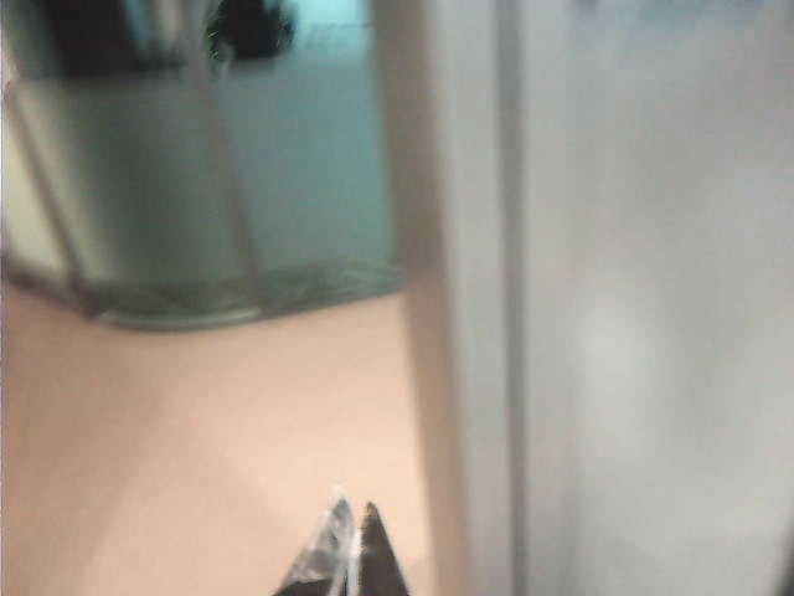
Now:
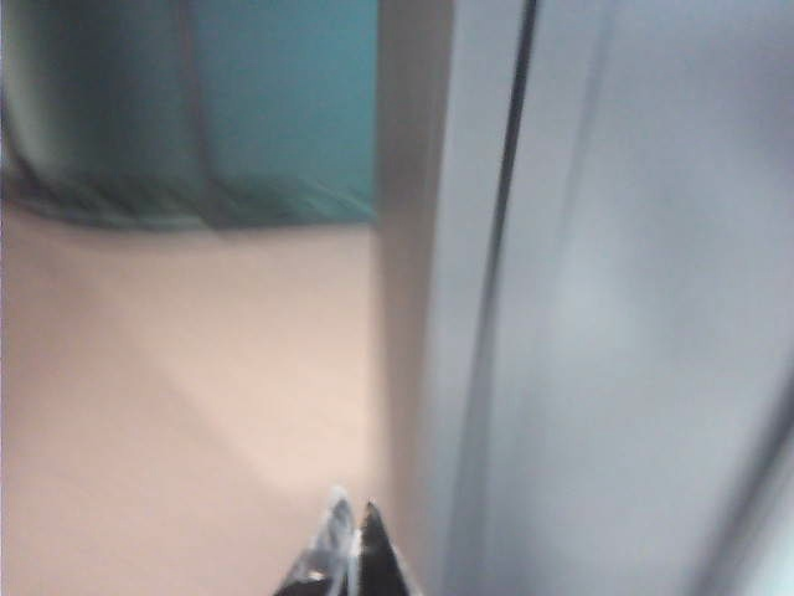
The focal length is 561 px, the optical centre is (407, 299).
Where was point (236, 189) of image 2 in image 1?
[284, 276]
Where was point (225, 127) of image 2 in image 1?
[268, 222]
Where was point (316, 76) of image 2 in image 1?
[347, 164]
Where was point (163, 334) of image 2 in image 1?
[233, 428]
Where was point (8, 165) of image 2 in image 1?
[77, 281]
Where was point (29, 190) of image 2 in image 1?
[98, 301]
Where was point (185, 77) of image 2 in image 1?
[229, 184]
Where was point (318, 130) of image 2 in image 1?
[353, 212]
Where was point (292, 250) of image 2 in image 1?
[341, 325]
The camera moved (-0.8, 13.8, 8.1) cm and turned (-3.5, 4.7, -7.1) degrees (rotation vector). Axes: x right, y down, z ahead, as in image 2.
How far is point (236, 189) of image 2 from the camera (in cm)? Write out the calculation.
In image 1: (284, 276)
Lens distortion: small
With the camera's turn undone = (284, 276) rotated by (3.5, -4.7, 7.1) degrees = (240, 222)
Parallax in y = 222 − 189 = 33 px
Pixels from centre = 222 − 299 = -77 px
Depth = (focal length × move down − pixels from centre × move ahead) / parallax = (561 × 13.8 − (-77) × 8.1) / 33 = (7741.8 − (-623.7)) / 33 = 8365.5 / 33 = 253.5 cm
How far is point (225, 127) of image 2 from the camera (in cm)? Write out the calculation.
In image 1: (268, 222)
Lens distortion: small
With the camera's turn undone = (268, 222) rotated by (3.5, -4.7, 7.1) degrees = (229, 164)
Parallax in y = 164 − 127 = 37 px
Pixels from centre = 164 − 299 = -135 px
Depth = (focal length × move down − pixels from centre × move ahead) / parallax = (561 × 13.8 − (-135) × 8.1) / 37 = (7741.8 − (-1093.5)) / 37 = 8835.3 / 37 = 238.8 cm
